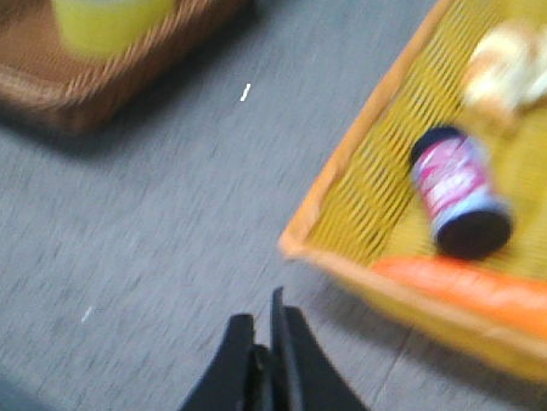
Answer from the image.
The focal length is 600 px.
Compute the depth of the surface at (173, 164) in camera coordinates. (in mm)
463 mm.
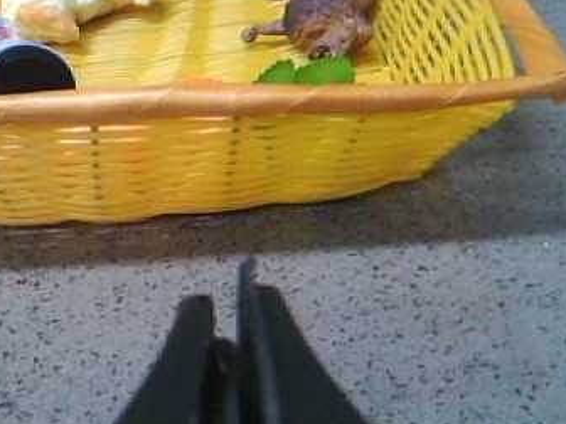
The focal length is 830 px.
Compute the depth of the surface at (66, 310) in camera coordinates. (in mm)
269 mm.
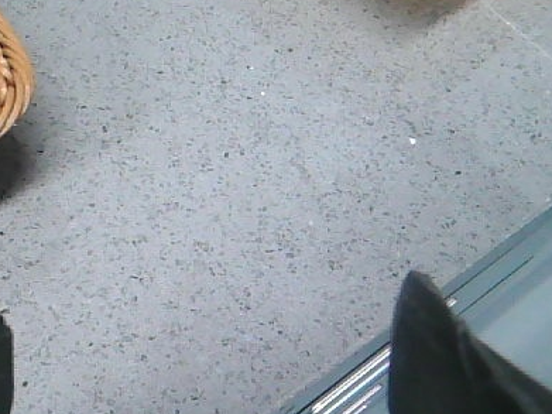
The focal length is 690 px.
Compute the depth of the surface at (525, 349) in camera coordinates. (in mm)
1167 mm.
